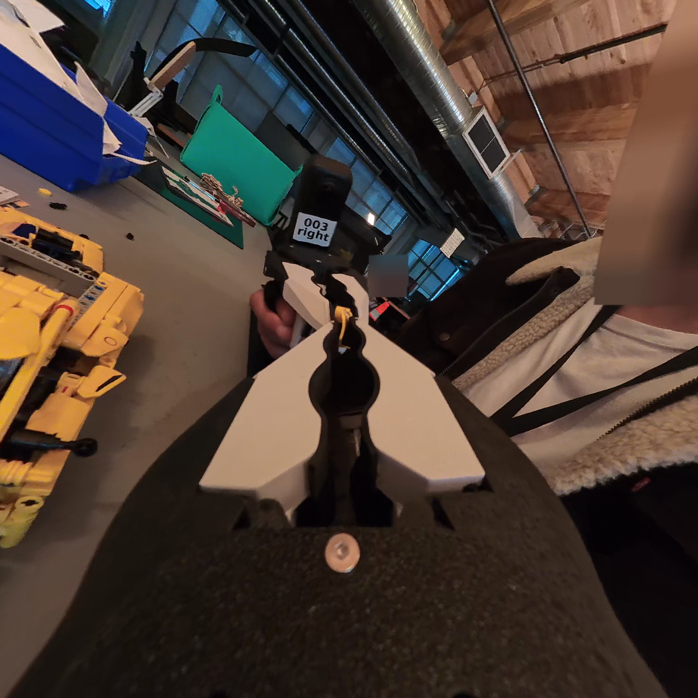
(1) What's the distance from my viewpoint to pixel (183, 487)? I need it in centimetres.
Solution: 6.3 centimetres.
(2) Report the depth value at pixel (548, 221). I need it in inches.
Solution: 184.7 inches.
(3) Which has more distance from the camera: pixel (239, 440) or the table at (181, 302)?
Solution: The table at (181, 302).
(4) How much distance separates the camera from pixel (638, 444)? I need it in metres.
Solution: 0.189 metres.
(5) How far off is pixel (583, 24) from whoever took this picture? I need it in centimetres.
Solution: 243.3 centimetres.
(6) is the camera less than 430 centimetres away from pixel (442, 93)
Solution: Yes.
